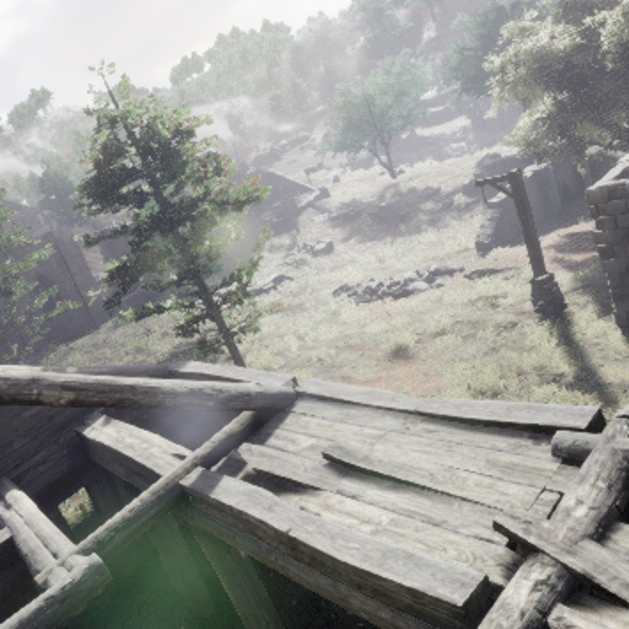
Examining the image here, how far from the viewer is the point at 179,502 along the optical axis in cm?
800

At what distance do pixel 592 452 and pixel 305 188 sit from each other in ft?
161

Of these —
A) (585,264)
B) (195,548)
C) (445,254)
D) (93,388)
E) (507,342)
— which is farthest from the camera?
(445,254)

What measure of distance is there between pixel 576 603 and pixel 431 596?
1.04 m

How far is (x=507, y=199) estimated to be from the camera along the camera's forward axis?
108 ft

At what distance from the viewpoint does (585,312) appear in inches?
767

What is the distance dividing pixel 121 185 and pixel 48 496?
9.44 metres

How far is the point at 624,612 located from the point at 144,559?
1068 cm

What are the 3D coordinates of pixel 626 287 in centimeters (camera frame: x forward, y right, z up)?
(1707, 819, 71)

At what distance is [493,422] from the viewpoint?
273 inches

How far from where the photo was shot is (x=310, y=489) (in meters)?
6.91

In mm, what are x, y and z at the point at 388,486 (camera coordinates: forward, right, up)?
(6549, 770, -1916)

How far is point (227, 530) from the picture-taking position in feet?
23.7

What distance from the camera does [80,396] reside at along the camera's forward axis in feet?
22.0

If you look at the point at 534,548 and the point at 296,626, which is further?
the point at 296,626

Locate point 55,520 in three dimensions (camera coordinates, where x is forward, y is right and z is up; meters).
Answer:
(10.90, -5.33, -4.24)

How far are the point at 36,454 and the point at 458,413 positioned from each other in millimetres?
8054

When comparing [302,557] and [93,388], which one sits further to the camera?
[93,388]

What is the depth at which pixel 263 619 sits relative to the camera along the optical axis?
8873 millimetres

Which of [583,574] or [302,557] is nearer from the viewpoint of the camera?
[583,574]

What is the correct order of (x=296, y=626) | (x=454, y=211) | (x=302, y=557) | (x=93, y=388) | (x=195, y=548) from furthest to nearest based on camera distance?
(x=454, y=211), (x=195, y=548), (x=296, y=626), (x=93, y=388), (x=302, y=557)

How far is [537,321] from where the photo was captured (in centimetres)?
2004

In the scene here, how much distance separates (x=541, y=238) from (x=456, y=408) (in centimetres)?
2639
